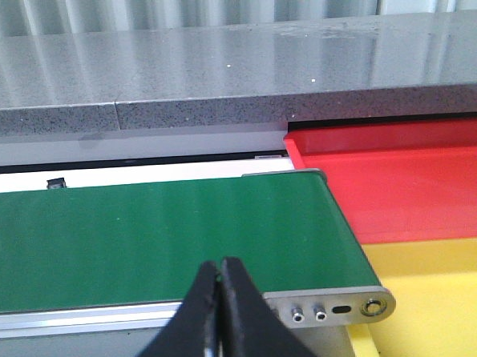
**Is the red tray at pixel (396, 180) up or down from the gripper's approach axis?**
down

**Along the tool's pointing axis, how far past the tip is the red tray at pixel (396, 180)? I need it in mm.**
352 millimetres

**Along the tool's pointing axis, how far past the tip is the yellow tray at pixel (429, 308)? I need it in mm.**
157 millimetres

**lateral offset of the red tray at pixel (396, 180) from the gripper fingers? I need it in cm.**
20.9 centimetres right

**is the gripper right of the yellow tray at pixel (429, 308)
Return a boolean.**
false

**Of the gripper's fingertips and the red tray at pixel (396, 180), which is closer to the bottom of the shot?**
the gripper's fingertips

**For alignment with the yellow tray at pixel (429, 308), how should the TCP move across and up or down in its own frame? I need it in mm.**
159 millimetres right / 128 millimetres down

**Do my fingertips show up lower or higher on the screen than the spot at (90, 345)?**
higher

